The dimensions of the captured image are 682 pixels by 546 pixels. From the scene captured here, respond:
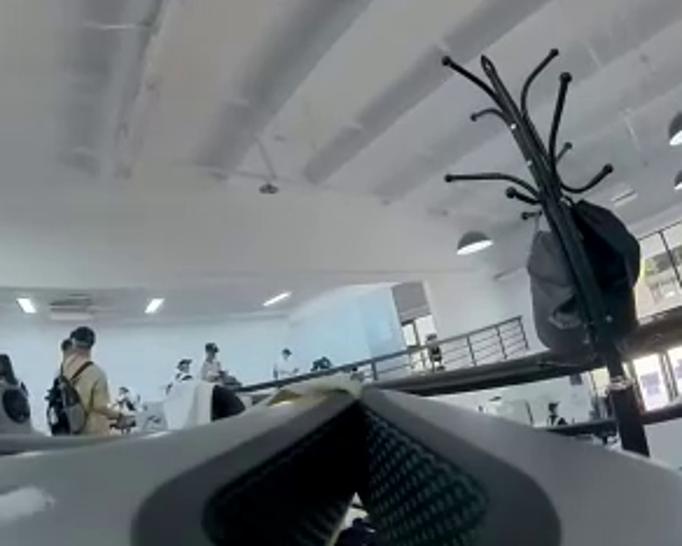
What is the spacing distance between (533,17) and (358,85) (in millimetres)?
1886

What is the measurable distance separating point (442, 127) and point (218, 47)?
2.89 meters

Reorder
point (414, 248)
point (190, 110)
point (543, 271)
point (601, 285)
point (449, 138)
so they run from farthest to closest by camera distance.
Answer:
1. point (414, 248)
2. point (449, 138)
3. point (190, 110)
4. point (543, 271)
5. point (601, 285)

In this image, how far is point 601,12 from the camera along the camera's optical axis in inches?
95.93

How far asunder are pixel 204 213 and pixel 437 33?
10.346 ft

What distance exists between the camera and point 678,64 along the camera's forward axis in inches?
111.61

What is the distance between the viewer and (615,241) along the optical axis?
0.54 metres

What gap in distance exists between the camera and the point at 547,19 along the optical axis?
2.57m

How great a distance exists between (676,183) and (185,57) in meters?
7.21

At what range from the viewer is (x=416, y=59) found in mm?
3046

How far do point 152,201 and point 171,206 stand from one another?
0.21m

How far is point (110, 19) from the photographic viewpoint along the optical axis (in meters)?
1.83

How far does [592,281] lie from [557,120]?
0.31 m

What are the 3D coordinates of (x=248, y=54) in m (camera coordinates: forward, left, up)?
(2.616, 0.813, 1.826)

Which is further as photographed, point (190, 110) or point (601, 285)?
point (190, 110)

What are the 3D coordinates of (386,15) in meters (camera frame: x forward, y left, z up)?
(2.449, -0.358, 2.132)

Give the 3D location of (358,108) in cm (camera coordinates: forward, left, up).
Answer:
(362.3, -18.0, 181.2)

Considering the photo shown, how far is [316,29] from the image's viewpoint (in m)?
2.51

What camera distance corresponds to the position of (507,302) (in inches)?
240.29

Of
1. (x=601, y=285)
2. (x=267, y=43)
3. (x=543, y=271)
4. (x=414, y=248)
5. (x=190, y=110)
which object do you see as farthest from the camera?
(x=414, y=248)

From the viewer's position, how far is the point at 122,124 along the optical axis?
9.040 ft

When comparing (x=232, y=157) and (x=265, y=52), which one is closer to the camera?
(x=265, y=52)

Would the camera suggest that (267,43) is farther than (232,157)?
No
